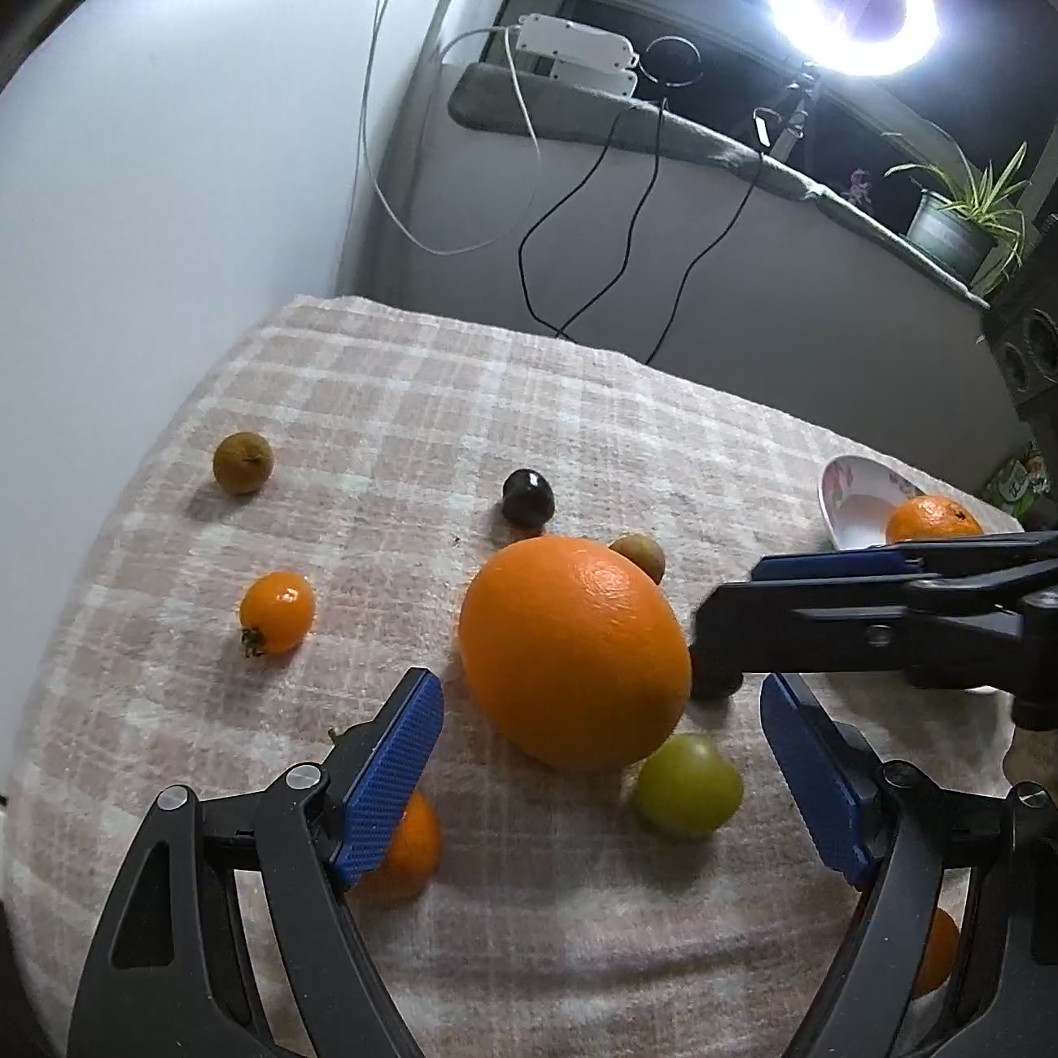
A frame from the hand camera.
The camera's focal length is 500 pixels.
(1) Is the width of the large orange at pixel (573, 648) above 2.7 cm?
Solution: yes
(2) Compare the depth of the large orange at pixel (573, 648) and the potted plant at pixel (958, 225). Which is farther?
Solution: the potted plant
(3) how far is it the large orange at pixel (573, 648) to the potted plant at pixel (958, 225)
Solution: around 842 mm
